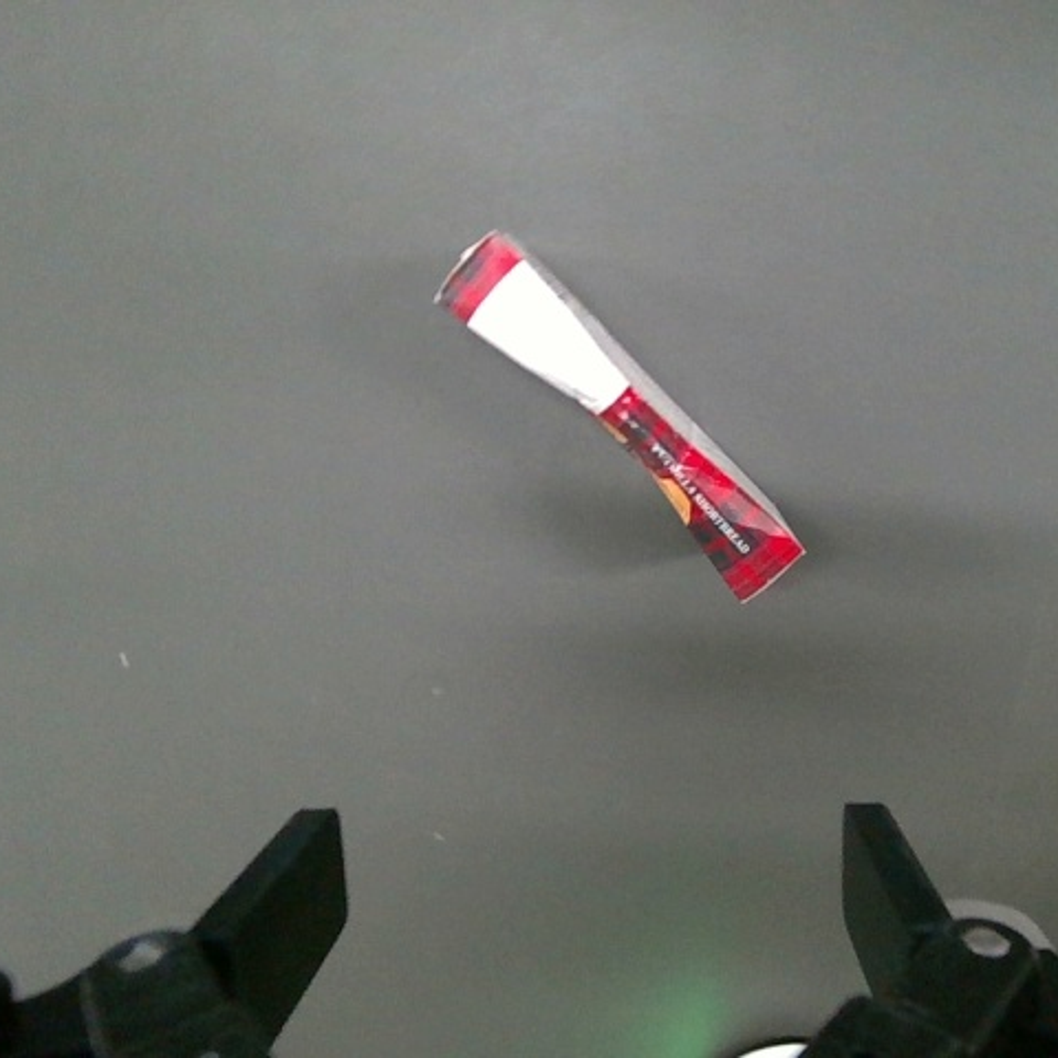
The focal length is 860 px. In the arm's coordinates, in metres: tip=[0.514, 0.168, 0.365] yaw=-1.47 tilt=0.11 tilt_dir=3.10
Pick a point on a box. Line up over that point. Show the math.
Box: pixel (620, 417)
Going straight down, the gripper lands at: (635, 462)
Gap right in the picture: about -0.003 m
Gap up in the picture: about 0.042 m
Picture right, in the arm's axes = (cos(yaw), sin(yaw)) = (cos(-1.47), sin(-1.47)) = (0.101, -0.995)
Picture up, in the arm's axes = (-sin(yaw), cos(yaw)) = (0.995, 0.101)
Move = gap right * picture right + gap up * picture up = -0.003 * (0.101, -0.995) + 0.042 * (0.995, 0.101) = (0.041, 0.007) m
Target = tip + move = (0.514, 0.168) + (0.041, 0.007) = (0.555, 0.175) m
Distance to move = sqrt(0.041^2 + 0.007^2) = 0.042 m
Lined up already (within 0.02 m)? 0.042 >= 0.02, so no
